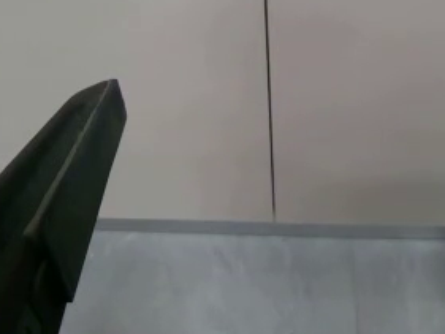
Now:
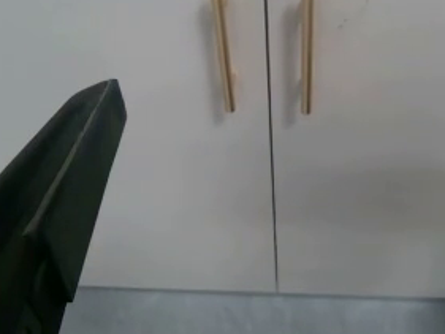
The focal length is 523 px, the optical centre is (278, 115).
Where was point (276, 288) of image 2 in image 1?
[273, 219]
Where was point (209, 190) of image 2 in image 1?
[189, 67]
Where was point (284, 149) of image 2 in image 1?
out of view
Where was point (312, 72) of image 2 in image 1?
out of view
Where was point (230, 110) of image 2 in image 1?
out of view
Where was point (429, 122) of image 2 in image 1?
out of view
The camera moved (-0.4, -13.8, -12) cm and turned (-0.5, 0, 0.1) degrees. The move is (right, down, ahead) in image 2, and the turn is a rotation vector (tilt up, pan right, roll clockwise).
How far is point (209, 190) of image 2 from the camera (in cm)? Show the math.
Match in image 1: (189, 67)
Lens distortion: small
Corrected for the turn = (189, 67) rotated by (0.5, 0, -0.1) degrees = (189, 63)
Parallax in y = 63 - 190 = -127 px
Pixels from centre = 63 - 115 = -52 px
Depth = (focal length · move down - pixels from centre · move ahead) / parallax = (523 · (-13.8) - (-52) · (-12)) / (-127) = (-7217.4 - 624) / (-127) = -7841.4 / (-127) = 61.7 cm
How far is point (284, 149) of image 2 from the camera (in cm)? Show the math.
Match in image 1: out of view, so can't triangulate
Depth by eye ≈ 55.8 cm
